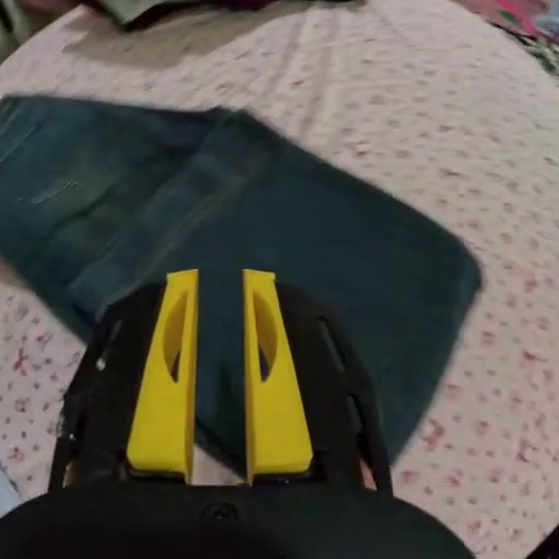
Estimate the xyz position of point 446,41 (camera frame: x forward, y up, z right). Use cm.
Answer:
(55.7, 53.6, 42.0)

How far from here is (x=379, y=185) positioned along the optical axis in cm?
39.5

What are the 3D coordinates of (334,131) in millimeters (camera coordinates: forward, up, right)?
(422, 211, 85)

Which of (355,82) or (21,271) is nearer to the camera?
(21,271)

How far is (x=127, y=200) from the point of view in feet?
1.163

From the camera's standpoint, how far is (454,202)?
1.298 feet

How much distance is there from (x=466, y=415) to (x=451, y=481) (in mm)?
74

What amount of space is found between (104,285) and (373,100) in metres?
0.480

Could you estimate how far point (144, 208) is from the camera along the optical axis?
0.348 metres

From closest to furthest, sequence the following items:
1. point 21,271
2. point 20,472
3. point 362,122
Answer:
point 20,472 < point 21,271 < point 362,122

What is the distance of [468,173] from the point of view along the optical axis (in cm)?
41.6

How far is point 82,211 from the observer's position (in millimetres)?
345

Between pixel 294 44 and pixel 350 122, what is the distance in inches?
9.17

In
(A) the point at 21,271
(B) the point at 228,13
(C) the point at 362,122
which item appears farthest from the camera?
(B) the point at 228,13

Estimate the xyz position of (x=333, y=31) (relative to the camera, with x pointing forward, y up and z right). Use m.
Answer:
(0.524, 0.500, 0.134)

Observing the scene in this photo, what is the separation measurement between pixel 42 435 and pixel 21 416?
3.9cm

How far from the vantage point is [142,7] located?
0.452 metres

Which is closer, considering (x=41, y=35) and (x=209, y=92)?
(x=209, y=92)

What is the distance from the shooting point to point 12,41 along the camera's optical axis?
3.404ft

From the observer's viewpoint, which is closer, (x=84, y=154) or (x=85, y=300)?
(x=85, y=300)

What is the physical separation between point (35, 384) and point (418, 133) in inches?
24.79

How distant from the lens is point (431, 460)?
0.947 feet

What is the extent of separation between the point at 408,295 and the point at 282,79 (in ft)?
1.269
